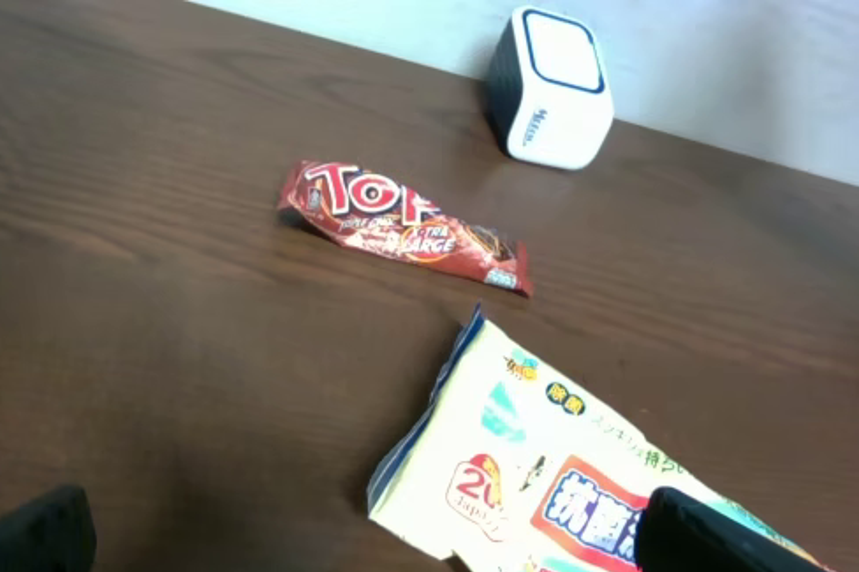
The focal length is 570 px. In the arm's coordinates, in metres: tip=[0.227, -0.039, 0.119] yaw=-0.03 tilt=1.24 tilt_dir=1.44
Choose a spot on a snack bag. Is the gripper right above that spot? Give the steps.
Snack bag: at (511, 486)
Where the gripper would land: below the image
Offset right in the image ≈ 0.093 m
Offset up in the image ≈ 0.069 m
Image right, in the arm's axes = (cos(yaw), sin(yaw)) = (cos(-0.03), sin(-0.03)) = (1.000, -0.030)
Image up, in the arm's axes = (-sin(yaw), cos(yaw)) = (0.030, 1.000)
Move = offset right × image right + offset up × image up = 0.093 × (1.000, -0.030) + 0.069 × (0.030, 1.000) = (0.095, 0.066) m
New position = tip + move = (0.227, -0.039) + (0.095, 0.066) = (0.322, 0.027) m
Distance to move = √(0.095² + 0.066²) = 0.116 m
Lined up (within 0.02 m)? 0.116 ≥ 0.02, so no
